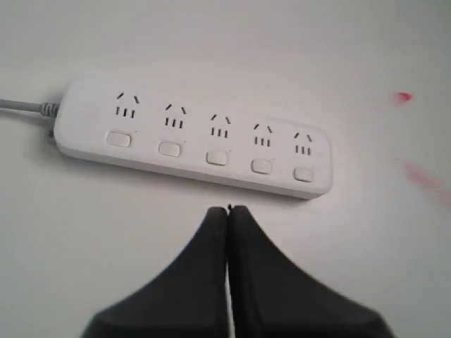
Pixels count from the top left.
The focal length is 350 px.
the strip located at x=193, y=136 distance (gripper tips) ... 18.3 cm
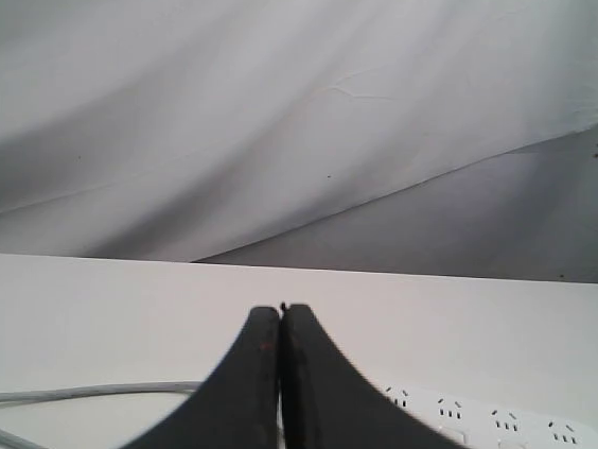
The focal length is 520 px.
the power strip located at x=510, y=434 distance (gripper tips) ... 34.4 cm
